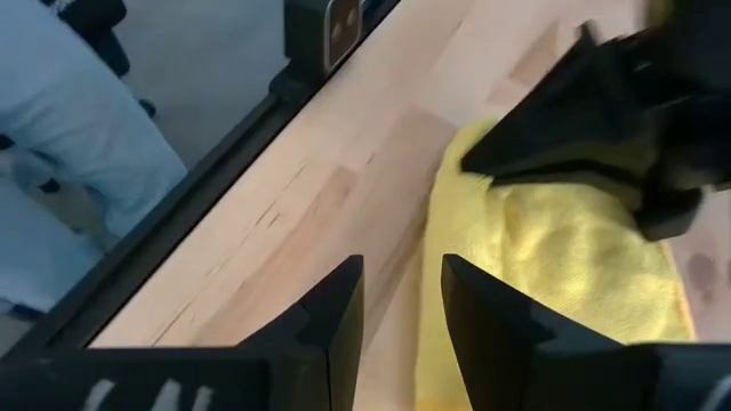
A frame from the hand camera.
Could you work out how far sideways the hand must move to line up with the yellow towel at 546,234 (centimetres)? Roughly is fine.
8 centimetres right
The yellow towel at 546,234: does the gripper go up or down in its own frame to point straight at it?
down
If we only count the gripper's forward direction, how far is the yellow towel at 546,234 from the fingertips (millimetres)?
83 millimetres
